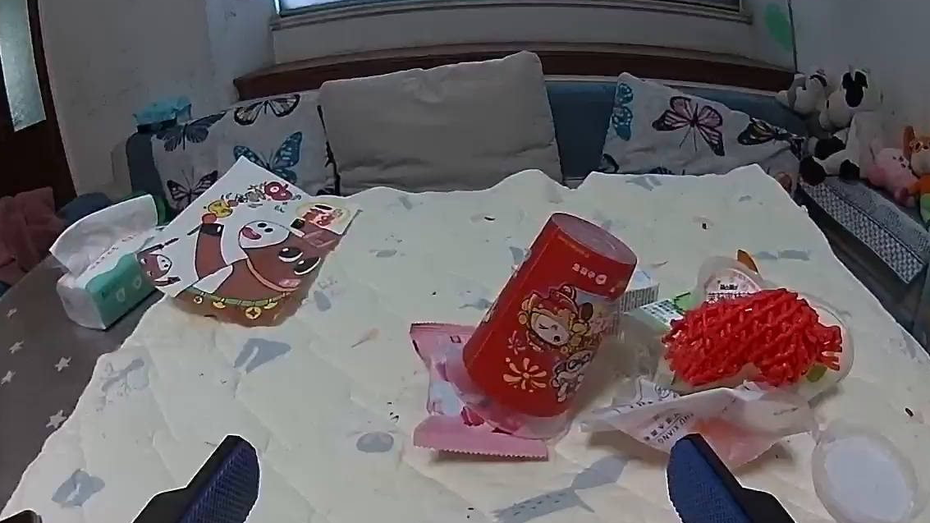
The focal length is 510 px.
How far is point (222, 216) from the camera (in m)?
0.541
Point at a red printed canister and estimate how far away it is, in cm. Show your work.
Location: (530, 352)
Opposite edges: (501, 291), (599, 342)
Span in the image = √((599 − 501)² + (342 − 291)²) = 110 px
Real span ≈ 6.3 cm
Depth = focal length × real span ÷ span in the image = 510 × 6.3 ÷ 110 = 29.2 cm
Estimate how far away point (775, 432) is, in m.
0.233
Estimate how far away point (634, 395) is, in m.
0.335
